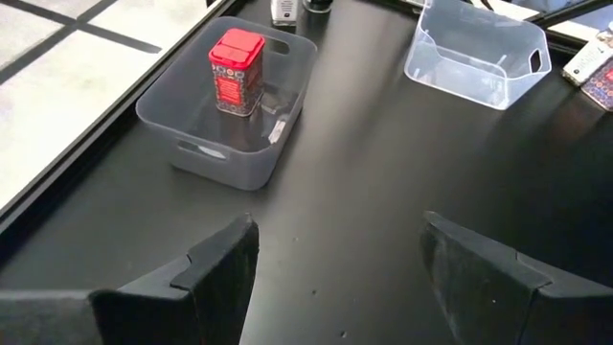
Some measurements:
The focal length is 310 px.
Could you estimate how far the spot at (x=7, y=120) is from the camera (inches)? 54
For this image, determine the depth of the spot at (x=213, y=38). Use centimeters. 39
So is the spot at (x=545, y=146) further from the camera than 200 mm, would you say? Yes.
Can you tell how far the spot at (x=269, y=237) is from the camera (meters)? 0.33
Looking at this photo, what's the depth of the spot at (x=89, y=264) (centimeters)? 29
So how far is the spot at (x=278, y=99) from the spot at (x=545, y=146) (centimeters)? 41
